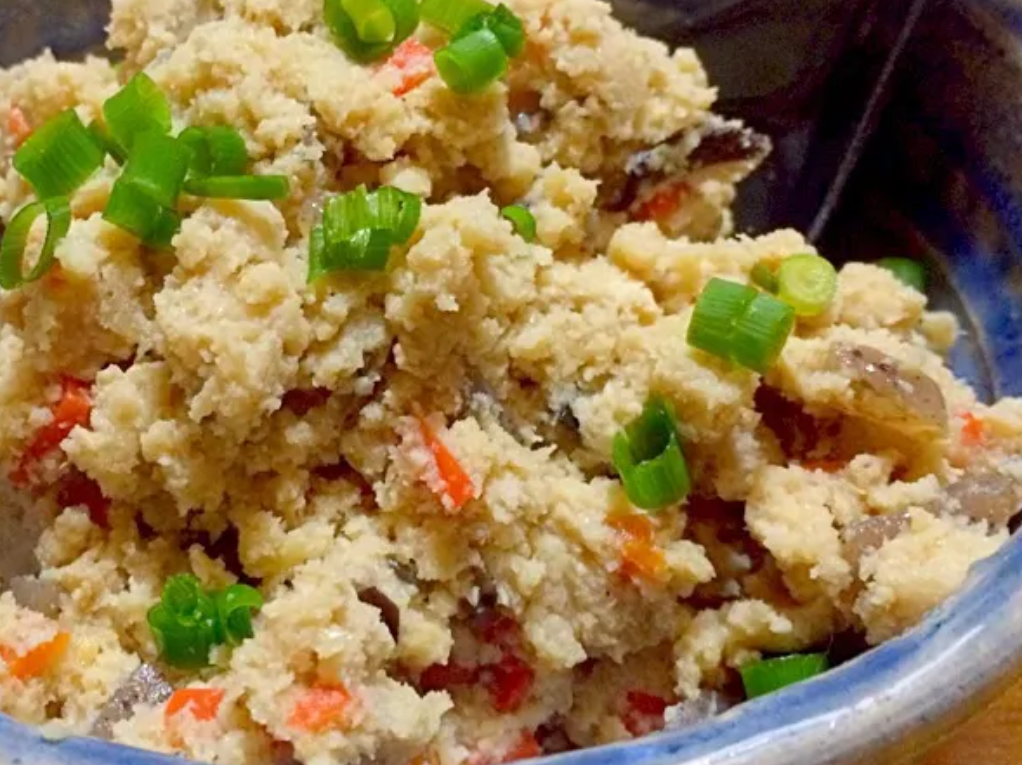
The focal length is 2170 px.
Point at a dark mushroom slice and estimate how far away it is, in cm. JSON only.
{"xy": [691, 158], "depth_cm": 22.6}
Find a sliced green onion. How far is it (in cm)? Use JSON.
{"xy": [653, 458], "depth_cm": 19.5}
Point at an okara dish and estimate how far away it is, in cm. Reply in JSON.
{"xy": [386, 379], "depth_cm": 19.9}
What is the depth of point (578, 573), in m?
0.194
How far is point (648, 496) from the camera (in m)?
0.193
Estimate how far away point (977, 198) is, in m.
0.227
